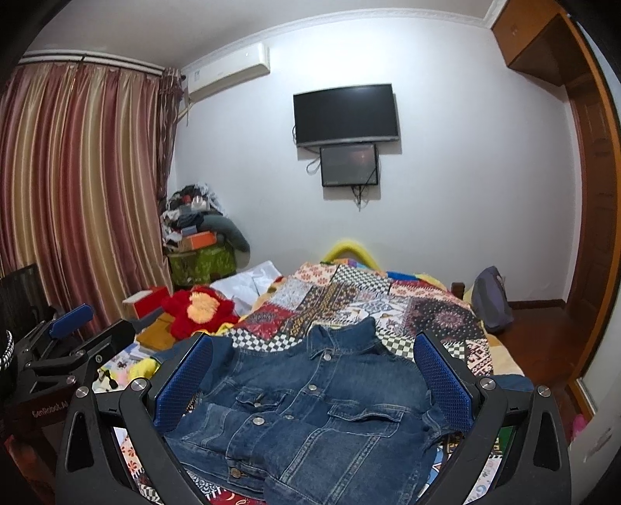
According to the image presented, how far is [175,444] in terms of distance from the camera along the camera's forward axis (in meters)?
0.265

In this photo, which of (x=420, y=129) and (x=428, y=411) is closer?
(x=428, y=411)

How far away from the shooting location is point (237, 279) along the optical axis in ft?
4.006

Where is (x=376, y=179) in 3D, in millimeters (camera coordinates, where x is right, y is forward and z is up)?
(432, 1511, 555)

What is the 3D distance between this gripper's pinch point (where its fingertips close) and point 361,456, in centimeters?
22.7

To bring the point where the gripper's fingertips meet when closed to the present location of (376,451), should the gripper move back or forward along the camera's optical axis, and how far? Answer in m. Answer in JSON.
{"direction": "forward", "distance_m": 0.092}

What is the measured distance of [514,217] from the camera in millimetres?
1299

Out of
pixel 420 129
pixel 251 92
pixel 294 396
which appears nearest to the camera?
pixel 294 396

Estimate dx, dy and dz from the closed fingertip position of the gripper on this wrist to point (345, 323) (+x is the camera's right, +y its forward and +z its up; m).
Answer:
(0.090, 0.520, -0.137)

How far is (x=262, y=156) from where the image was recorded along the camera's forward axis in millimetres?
1769

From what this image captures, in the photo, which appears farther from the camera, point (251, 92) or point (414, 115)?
point (251, 92)

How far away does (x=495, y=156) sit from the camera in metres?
1.229

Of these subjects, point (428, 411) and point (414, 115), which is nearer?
point (428, 411)

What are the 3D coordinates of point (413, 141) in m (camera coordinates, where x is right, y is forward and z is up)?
(0.702, 1.408, 0.835)

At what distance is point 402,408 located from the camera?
352 mm

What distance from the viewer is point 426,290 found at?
84.7cm

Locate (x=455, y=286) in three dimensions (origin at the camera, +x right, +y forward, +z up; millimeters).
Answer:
(700, 1015, -124)

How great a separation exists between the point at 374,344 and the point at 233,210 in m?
1.803

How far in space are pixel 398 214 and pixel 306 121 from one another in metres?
0.946

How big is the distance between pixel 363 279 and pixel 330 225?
2.979 ft

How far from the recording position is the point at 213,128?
1815mm

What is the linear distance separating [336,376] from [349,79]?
185.6cm

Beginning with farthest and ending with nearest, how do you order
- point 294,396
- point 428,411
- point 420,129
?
point 420,129 → point 294,396 → point 428,411

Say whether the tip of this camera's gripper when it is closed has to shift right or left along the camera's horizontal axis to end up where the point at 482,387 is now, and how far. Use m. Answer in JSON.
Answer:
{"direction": "right", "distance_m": 0.062}

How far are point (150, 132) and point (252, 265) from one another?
1.645 meters

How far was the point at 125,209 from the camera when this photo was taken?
4.693 feet

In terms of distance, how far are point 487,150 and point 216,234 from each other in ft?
7.178
